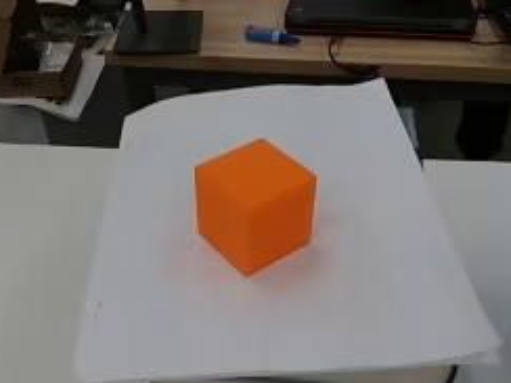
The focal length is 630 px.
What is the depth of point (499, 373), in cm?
51.2
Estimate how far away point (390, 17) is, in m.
1.181
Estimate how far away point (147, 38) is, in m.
1.220
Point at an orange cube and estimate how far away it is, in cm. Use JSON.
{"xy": [254, 206], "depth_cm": 33.7}
